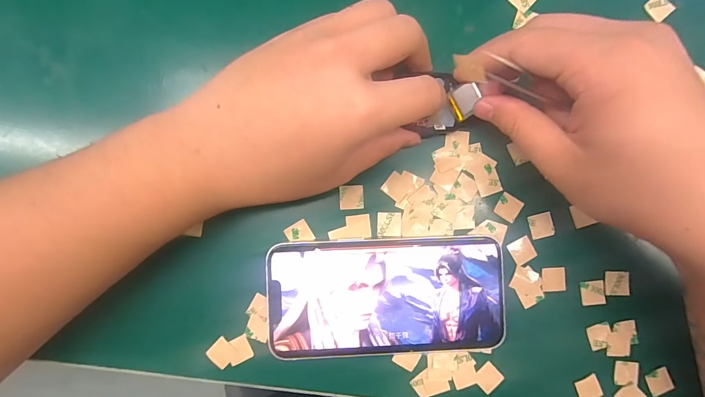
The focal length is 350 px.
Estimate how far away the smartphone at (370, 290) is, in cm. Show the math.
Edge pixels: (267, 301), (503, 292)
True span parallel to the image plane ≈ 14.7 cm
Apparent span = √((503 − 267)² + (301 − 292)²) = 236 px
Distance = focal length × true span / apparent span = 350 × 14.7 / 236 = 21.8 cm
